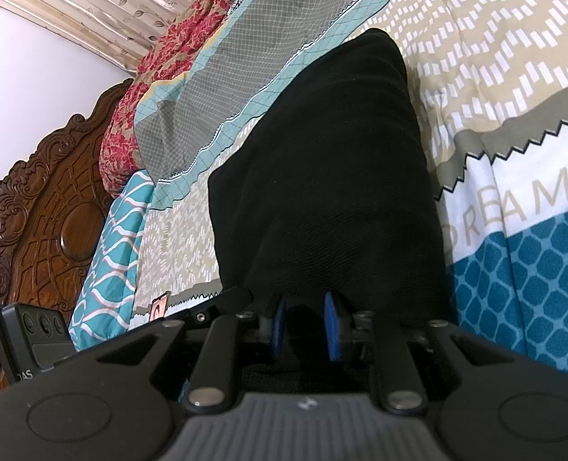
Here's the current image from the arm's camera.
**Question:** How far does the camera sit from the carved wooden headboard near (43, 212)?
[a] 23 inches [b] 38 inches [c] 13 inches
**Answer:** [b]

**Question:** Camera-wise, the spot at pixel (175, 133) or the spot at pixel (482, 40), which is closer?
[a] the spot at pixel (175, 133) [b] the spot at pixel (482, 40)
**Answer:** [b]

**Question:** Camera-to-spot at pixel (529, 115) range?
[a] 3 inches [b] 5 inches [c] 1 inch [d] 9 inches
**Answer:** [b]

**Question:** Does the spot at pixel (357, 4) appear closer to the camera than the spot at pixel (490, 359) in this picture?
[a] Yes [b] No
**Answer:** [b]

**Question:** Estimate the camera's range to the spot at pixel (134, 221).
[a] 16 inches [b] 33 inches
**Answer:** [b]

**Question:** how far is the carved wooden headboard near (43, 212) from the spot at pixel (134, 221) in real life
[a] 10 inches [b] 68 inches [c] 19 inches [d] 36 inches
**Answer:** [c]

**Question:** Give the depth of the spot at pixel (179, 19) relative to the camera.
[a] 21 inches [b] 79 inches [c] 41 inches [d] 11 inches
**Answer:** [c]

